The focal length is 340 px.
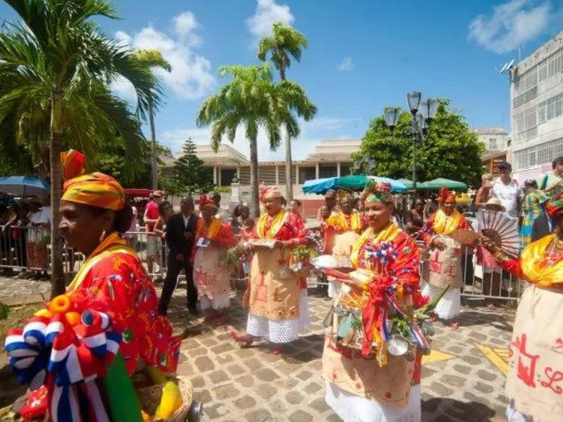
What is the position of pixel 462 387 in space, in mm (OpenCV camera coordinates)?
(2054, 2005, 3838)

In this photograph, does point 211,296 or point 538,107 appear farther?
point 538,107

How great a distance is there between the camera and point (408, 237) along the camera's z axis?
2898 millimetres

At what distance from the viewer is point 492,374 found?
4103 mm

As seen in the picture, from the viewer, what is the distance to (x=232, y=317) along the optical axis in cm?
626

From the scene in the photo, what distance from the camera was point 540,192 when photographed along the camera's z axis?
342cm

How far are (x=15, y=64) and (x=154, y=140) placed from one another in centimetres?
2083

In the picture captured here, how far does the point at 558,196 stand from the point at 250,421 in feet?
11.0

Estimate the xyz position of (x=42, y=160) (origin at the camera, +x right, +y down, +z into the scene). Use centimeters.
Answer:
(-520, -109, 744)

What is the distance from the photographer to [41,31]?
482 cm

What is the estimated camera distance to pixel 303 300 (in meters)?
5.19

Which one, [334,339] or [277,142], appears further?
[277,142]

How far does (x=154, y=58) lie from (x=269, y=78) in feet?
29.3

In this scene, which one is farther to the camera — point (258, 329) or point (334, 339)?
point (258, 329)

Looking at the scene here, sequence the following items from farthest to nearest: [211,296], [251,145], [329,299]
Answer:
[251,145], [329,299], [211,296]

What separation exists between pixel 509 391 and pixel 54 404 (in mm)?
3182

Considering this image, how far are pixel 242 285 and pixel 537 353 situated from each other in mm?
6146

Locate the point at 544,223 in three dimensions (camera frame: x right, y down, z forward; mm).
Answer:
(3640, 176, 4666)

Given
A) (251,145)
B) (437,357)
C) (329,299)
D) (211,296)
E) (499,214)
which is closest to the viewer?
(499,214)

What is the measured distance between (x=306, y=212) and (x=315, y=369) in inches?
1431

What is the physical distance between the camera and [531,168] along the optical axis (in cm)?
2656

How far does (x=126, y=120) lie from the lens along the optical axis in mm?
6004

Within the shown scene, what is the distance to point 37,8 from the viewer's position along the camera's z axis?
4.73 meters
